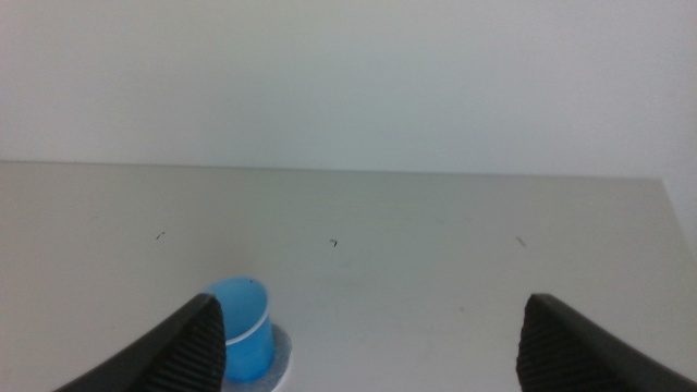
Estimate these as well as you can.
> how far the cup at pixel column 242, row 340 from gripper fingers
306 mm from the fingertips.
